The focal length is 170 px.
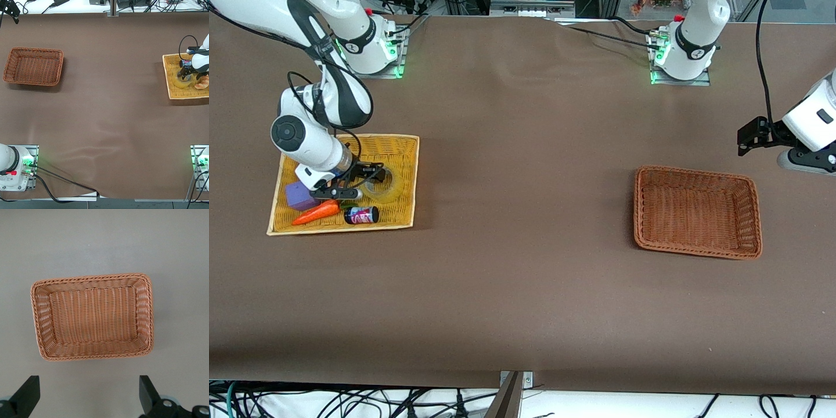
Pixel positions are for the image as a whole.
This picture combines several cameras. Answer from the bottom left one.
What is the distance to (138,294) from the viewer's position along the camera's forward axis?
517 millimetres

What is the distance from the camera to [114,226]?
0.50 meters

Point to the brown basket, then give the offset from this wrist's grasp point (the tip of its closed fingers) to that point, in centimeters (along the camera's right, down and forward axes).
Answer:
[90, 278], offset (-2.4, -16.3, 30.8)

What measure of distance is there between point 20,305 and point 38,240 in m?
0.21

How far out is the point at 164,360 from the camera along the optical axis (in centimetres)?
56.3

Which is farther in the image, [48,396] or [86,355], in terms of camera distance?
[48,396]

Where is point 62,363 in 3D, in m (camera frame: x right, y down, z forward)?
(-0.141, 0.166, 0.554)

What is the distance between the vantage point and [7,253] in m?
0.51

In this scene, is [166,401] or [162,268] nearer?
[166,401]

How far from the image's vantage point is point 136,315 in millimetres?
543

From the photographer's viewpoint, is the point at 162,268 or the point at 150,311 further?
the point at 162,268

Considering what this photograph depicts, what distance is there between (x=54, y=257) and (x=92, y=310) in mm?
198

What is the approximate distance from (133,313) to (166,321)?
10.8cm

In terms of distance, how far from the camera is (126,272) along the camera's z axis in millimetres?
521

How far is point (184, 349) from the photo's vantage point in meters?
0.56

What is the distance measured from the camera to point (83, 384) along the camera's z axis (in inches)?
22.28

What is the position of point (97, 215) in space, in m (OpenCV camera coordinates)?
(-0.021, -0.287, 0.495)

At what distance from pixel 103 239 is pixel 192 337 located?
420mm
